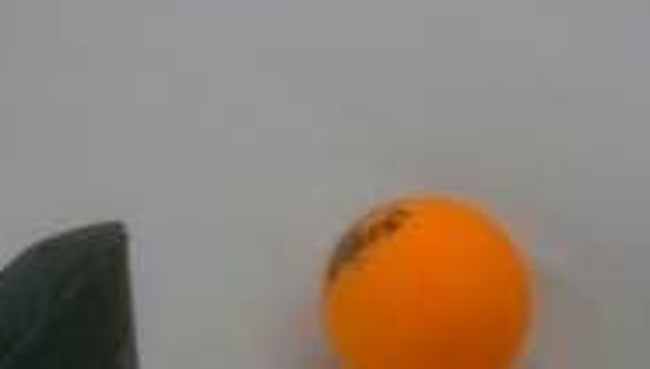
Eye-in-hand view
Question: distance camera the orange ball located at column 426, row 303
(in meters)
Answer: I'd say 0.133 m.

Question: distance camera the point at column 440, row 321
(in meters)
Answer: I'd say 0.133 m.

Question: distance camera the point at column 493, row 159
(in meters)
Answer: I'd say 0.199 m.

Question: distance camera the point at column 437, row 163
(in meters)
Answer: I'd say 0.199 m.

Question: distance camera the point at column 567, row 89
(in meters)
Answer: I'd say 0.214 m.

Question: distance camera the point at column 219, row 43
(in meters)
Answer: I'd say 0.234 m.

